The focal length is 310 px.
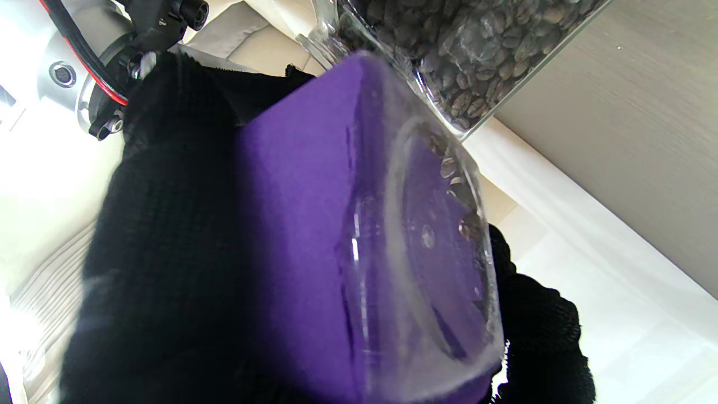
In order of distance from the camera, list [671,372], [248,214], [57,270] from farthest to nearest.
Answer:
[57,270], [671,372], [248,214]

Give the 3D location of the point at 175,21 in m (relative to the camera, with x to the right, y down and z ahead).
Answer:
(-0.104, -0.114, 0.179)

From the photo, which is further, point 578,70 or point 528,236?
point 528,236

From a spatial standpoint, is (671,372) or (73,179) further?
(73,179)

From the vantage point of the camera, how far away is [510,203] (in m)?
0.406

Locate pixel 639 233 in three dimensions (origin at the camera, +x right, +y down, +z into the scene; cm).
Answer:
(32.6, 2.1, 34.2)

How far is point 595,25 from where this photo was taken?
0.192 meters

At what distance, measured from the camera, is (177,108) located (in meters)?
0.061

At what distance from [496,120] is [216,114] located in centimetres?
43.3

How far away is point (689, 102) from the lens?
18.0cm

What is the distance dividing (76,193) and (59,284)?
0.203m

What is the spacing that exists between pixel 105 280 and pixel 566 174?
45.6 centimetres

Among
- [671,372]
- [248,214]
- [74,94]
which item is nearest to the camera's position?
[248,214]

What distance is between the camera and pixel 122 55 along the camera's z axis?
17.2 cm

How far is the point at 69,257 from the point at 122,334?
33.78 inches

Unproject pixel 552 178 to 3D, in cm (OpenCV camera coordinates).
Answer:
(25.2, -4.5, 38.2)

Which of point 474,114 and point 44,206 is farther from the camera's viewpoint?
point 44,206

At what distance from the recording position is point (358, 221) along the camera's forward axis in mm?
52

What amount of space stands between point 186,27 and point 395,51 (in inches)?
5.68

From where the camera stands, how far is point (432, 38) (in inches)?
4.77

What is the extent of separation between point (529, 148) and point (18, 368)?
111.7 cm

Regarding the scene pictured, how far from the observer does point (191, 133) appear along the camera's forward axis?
6.1cm

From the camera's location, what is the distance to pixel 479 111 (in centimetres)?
14.3
